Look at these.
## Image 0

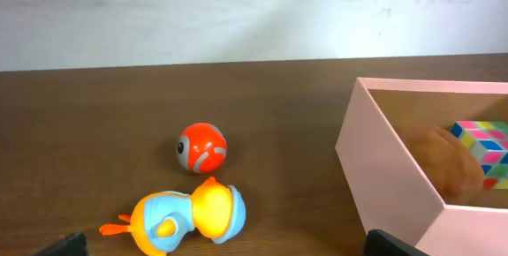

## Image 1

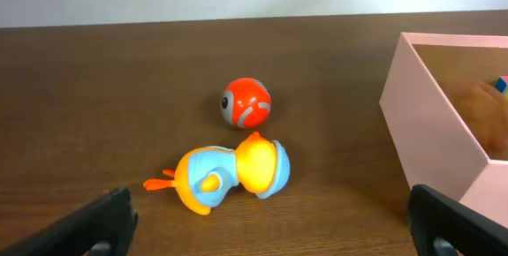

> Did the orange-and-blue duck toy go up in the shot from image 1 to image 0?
no
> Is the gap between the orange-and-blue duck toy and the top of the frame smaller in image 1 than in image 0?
yes
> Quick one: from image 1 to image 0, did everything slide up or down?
down
